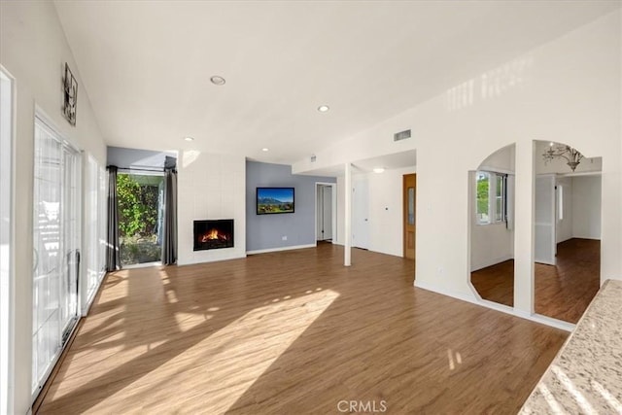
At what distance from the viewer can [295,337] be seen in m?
2.68

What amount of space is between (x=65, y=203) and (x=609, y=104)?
5.52m

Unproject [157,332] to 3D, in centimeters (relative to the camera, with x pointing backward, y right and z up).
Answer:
(-280, -168, -138)

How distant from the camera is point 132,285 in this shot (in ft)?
14.6

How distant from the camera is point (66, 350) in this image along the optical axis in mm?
2463

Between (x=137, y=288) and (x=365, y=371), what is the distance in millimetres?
4010

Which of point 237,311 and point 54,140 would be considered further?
point 237,311

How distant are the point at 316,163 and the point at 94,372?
220 inches

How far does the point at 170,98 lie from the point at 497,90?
14.0ft

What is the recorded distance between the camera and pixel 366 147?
5113 mm

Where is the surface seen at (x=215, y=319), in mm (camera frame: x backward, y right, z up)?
(-3141, -1181, -1379)

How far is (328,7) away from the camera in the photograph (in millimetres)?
2100

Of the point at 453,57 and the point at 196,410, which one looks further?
the point at 453,57

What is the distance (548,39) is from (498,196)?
3.86m

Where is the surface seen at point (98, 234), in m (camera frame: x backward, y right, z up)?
(-4.69, -3.91, -0.50)

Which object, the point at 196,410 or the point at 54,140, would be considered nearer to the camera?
the point at 196,410

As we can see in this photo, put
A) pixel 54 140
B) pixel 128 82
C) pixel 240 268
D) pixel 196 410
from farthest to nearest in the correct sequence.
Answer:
1. pixel 240 268
2. pixel 128 82
3. pixel 54 140
4. pixel 196 410

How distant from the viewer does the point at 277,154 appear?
654 centimetres

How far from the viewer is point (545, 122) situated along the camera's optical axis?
291 cm

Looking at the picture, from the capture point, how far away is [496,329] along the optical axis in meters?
2.80

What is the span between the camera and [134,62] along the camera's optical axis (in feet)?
8.51

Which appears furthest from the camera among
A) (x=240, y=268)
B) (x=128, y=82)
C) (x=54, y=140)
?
(x=240, y=268)

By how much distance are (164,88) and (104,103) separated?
3.53 feet
